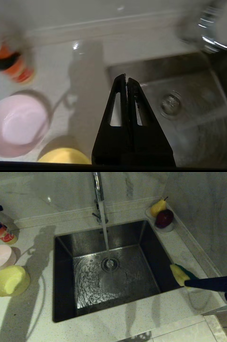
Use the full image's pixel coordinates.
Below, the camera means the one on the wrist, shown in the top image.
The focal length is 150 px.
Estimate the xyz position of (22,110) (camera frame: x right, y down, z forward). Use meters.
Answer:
(-0.196, 0.056, 0.324)

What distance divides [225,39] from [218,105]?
0.265 m

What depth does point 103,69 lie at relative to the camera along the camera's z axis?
15.06 inches

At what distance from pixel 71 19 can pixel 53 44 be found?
0.077 m

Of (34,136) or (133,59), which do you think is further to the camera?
(133,59)

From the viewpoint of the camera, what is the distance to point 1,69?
0.794 ft

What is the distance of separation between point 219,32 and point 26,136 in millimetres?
586

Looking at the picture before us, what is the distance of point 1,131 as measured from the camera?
30.8 centimetres

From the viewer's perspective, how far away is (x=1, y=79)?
0.335m

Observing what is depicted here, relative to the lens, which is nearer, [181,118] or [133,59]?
[133,59]

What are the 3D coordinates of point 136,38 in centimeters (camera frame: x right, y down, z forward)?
(6.1, -12.5, 41.7)

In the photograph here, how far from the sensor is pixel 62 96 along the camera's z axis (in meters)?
0.351

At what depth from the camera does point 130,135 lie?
0.080 metres

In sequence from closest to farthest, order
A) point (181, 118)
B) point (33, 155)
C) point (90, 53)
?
1. point (33, 155)
2. point (90, 53)
3. point (181, 118)

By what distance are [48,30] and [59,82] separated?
0.125 m

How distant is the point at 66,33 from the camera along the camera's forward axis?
1.229 ft

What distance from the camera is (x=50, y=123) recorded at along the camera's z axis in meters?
0.331

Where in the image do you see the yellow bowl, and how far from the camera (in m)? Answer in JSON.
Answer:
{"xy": [65, 156], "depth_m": 0.305}

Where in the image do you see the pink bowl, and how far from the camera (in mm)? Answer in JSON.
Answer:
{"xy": [15, 125], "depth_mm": 319}
